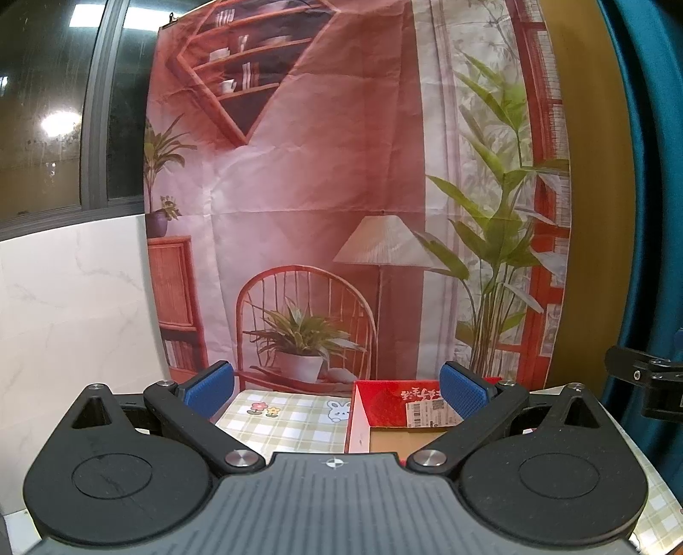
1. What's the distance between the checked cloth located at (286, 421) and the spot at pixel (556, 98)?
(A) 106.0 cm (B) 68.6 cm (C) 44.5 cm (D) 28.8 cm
(A)
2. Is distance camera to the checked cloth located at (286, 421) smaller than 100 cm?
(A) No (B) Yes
(B)
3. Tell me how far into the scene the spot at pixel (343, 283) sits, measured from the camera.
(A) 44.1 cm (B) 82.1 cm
(B)
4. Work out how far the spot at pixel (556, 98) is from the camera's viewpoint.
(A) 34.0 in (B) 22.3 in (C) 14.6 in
(B)
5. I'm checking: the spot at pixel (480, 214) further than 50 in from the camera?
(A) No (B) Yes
(A)
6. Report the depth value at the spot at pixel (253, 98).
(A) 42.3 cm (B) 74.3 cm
(B)
